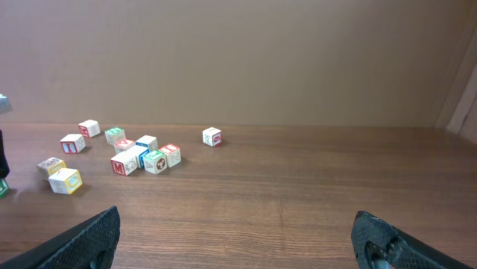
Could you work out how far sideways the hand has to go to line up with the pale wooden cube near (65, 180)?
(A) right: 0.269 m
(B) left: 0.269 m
(B)
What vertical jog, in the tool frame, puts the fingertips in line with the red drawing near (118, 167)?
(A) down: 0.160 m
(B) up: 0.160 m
(A)
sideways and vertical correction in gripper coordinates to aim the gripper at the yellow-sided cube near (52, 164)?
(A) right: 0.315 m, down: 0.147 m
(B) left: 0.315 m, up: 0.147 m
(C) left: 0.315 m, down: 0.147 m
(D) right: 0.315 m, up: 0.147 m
(C)
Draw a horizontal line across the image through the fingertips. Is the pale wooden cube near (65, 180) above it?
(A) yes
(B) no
(A)
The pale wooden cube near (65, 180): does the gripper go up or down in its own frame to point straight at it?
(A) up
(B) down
(B)
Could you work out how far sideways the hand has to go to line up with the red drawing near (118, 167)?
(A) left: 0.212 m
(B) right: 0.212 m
(A)
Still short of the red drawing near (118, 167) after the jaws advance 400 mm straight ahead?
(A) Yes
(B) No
(B)
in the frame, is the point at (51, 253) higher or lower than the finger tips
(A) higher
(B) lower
(B)
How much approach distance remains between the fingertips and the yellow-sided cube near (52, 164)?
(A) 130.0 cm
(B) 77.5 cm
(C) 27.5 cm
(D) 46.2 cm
(C)
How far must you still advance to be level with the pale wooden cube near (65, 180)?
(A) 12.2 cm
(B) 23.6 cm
(B)
